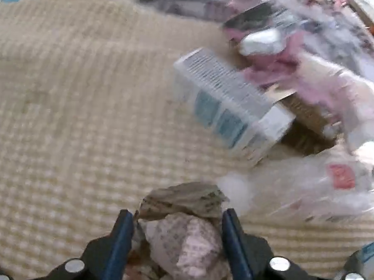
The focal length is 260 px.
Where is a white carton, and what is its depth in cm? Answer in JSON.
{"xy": [231, 106], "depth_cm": 20.5}
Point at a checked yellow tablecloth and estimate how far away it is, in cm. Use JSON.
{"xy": [62, 106], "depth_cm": 22.6}
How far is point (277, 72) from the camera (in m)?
0.266
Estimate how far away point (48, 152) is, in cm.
20.7
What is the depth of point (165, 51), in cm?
29.7
